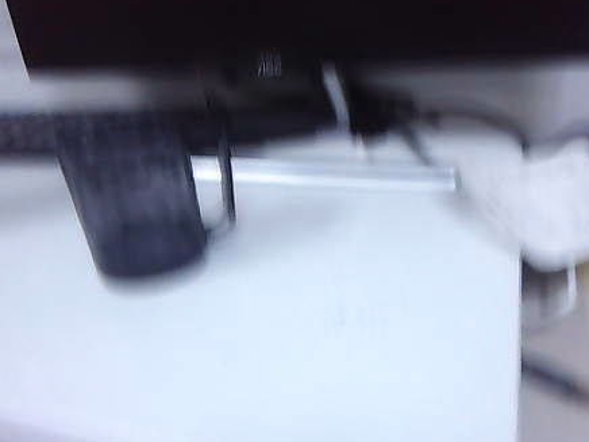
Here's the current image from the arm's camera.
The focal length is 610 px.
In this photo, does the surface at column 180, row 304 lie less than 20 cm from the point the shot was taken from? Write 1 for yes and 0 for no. 0
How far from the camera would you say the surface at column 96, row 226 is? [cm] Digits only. 38.8
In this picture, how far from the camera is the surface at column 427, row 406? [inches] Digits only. 10.8
